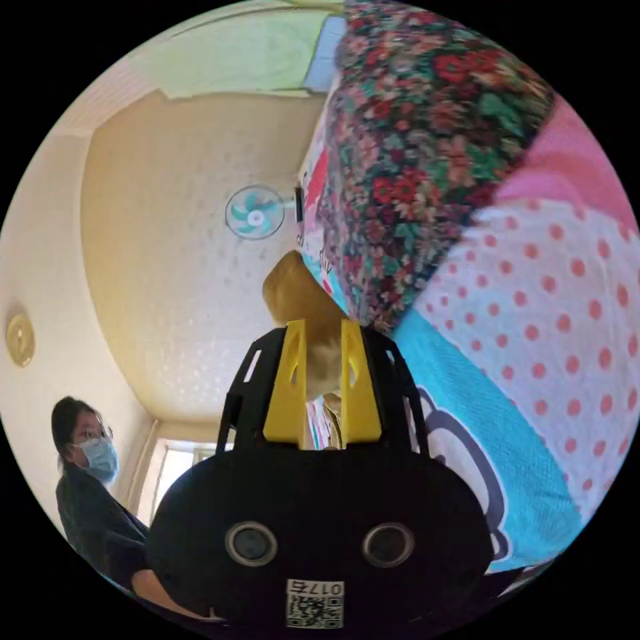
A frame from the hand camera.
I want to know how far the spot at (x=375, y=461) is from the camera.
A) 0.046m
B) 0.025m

A

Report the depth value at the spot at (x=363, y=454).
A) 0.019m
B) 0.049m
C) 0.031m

B

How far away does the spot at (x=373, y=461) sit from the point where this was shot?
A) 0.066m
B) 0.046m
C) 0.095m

B

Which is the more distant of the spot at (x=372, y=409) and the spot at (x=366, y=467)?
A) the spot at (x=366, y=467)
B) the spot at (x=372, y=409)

B

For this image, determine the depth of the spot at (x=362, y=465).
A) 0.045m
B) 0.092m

A

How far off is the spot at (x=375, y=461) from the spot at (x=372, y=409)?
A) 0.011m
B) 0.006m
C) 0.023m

C

